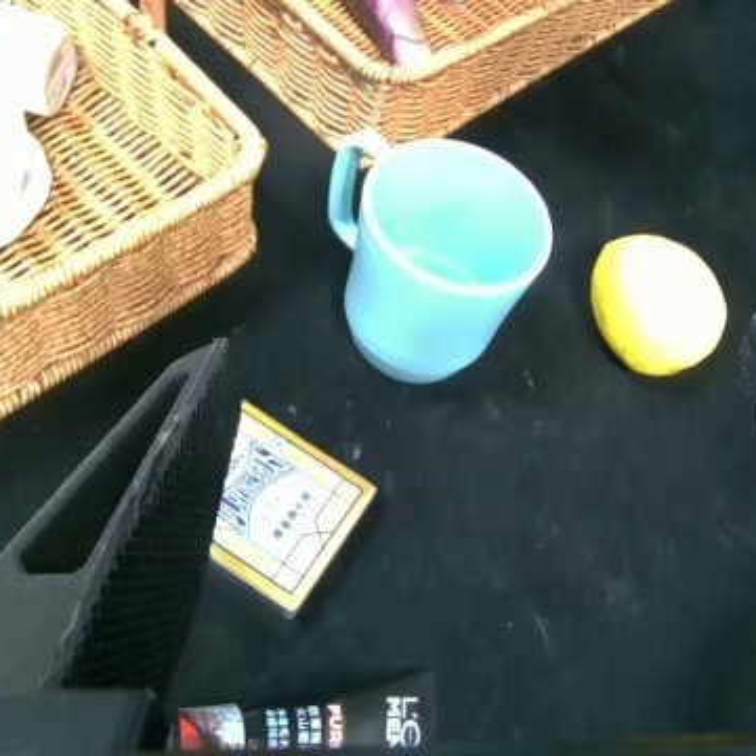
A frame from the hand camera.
Question: Looking from the camera, should the label 'the lemon is on the left of the blue cup' be rejected? Return JSON.
Answer: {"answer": "yes"}

Question: Assuming the lens faces north, is the blue cup west or east of the lemon? Return JSON.
Answer: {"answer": "west"}

